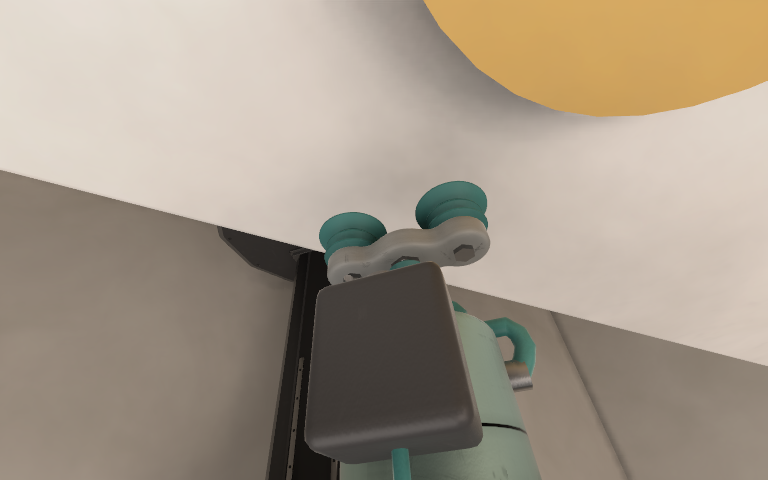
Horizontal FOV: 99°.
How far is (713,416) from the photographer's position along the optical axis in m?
1.150

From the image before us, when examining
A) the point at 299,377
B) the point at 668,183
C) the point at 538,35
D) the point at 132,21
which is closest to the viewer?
the point at 538,35

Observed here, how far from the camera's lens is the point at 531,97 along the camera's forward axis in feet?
0.444

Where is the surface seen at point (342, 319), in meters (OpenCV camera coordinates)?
(-0.009, 0.018, 0.073)

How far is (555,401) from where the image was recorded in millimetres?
1416

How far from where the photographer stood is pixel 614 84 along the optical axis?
13.4 centimetres

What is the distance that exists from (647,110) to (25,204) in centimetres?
141.4

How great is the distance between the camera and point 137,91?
17.1cm

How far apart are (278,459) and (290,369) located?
17.2 centimetres

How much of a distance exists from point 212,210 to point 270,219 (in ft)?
0.130

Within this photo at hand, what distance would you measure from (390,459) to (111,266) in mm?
1185

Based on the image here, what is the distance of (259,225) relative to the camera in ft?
0.809

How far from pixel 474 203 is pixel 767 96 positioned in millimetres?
213

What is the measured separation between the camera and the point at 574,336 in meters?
1.677

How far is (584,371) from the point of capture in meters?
1.586

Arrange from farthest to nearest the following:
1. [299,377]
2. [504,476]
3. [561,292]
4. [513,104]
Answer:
1. [299,377]
2. [561,292]
3. [513,104]
4. [504,476]

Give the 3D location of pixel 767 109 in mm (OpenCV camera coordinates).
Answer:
(238, -81, 203)

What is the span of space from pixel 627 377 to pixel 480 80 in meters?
1.733

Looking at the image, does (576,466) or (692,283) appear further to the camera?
(576,466)

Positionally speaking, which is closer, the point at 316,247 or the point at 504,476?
the point at 504,476

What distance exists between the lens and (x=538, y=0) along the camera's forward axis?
0.363 ft

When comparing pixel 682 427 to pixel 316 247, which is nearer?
pixel 316 247

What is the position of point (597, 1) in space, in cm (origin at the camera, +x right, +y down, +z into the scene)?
(7.3, -8.2, 11.2)
